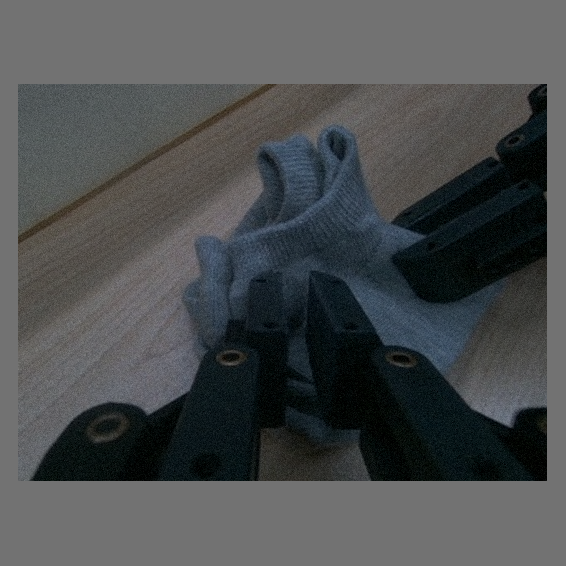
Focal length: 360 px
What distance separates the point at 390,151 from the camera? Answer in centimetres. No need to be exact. 18 centimeters
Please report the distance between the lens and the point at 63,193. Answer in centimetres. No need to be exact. 14 centimeters
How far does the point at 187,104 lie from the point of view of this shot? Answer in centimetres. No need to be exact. 17 centimeters
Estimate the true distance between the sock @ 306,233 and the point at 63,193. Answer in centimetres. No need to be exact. 11 centimeters
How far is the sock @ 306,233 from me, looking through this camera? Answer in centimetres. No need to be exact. 10 centimeters
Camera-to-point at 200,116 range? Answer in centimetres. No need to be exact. 18 centimeters
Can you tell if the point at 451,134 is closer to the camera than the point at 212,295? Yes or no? no
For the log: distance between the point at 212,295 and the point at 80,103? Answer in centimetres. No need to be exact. 9 centimeters
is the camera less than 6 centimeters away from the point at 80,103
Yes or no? no
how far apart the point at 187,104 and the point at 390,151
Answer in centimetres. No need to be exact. 10 centimeters
